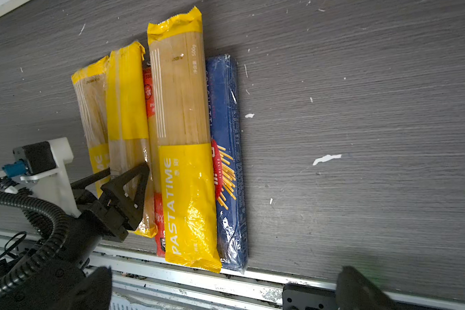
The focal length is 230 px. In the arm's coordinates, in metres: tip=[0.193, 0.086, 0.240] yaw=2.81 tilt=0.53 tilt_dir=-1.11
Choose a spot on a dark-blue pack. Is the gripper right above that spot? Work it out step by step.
Dark-blue pack: at (228, 136)
Where the gripper would land: (300, 168)
Gap right in the picture ≈ -0.091 m
Gap up in the picture ≈ 0.039 m
Picture right, in the arm's axes = (cos(yaw), sin(yaw)) = (cos(2.81), sin(2.81)) = (-0.946, 0.326)
Picture up, in the arm's axes = (-sin(yaw), cos(yaw)) = (-0.326, -0.946)
Move = gap right · picture right + gap up · picture up = -0.091 · (-0.946, 0.326) + 0.039 · (-0.326, -0.946) = (0.073, -0.067) m
New position = tip + move = (0.193, 0.086) + (0.073, -0.067) = (0.266, 0.019) m
Length of the move = √(0.073² + (-0.067)²) = 0.099 m
Lined up (within 0.02 m)? 0.099 ≥ 0.02, so no
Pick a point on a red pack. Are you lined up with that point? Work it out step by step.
Red pack: at (148, 89)
Where the gripper would land: (300, 168)
Gap right in the picture ≈ -0.221 m
Gap up in the picture ≈ 0.101 m
Picture right, in the arm's axes = (cos(yaw), sin(yaw)) = (cos(2.81), sin(2.81)) = (-0.946, 0.326)
Picture up, in the arm's axes = (-sin(yaw), cos(yaw)) = (-0.326, -0.946)
Move = gap right · picture right + gap up · picture up = -0.221 · (-0.946, 0.326) + 0.101 · (-0.326, -0.946) = (0.176, -0.168) m
New position = tip + move = (0.193, 0.086) + (0.176, -0.168) = (0.369, -0.082) m
Length of the move = √(0.176² + (-0.168)²) = 0.243 m
Lined up (within 0.02 m)? 0.243 ≥ 0.02, so no
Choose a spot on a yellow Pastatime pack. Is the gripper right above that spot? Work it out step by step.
Yellow Pastatime pack: at (93, 106)
Where the gripper would land: (300, 168)
Gap right in the picture ≈ -0.337 m
Gap up in the picture ≈ 0.078 m
Picture right, in the arm's axes = (cos(yaw), sin(yaw)) = (cos(2.81), sin(2.81)) = (-0.946, 0.326)
Picture up, in the arm's axes = (-sin(yaw), cos(yaw)) = (-0.326, -0.946)
Move = gap right · picture right + gap up · picture up = -0.337 · (-0.946, 0.326) + 0.078 · (-0.326, -0.946) = (0.293, -0.184) m
New position = tip + move = (0.193, 0.086) + (0.293, -0.184) = (0.486, -0.098) m
Length of the move = √(0.293² + (-0.184)²) = 0.346 m
Lined up (within 0.02 m)? 0.346 ≥ 0.02, so no
